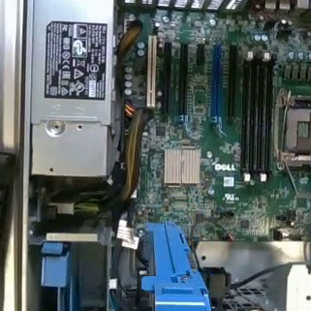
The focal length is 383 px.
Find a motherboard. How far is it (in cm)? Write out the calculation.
Position in the image: (257, 119)
Endpoints: (248, 13), (248, 240)
Apparent size = 240 − 13 = 227 px
Actual size ≈ 28.9 cm
Distance = focal length × actual size ÷ apparent size = 383 × 28.9 ÷ 227 = 48.8 cm
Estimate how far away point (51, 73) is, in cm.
31.9
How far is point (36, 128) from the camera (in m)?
0.320
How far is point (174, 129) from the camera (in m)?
0.476
